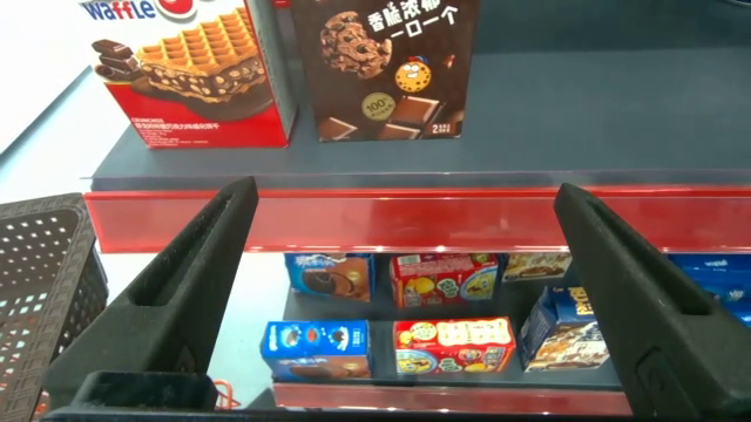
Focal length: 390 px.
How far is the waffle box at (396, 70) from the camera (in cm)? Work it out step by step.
True size ≈ 8.4 cm
Endpoints: (305, 70), (469, 70)
Size in pixels = 469 - 305 = 164 px
Depth = focal length * true size / size in pixels = 390 * 8.4 / 164 = 20.0 cm
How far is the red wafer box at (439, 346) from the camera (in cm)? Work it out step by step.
True size ≈ 13.8 cm
Endpoints: (396, 349), (514, 343)
Size in pixels = sqrt((514 - 396)^2 + (349 - 343)^2) = 118 px
Depth = focal length * true size / size in pixels = 390 * 13.8 / 118 = 45.6 cm
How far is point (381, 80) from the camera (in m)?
0.199
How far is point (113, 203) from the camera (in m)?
0.208
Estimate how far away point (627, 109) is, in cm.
23.9
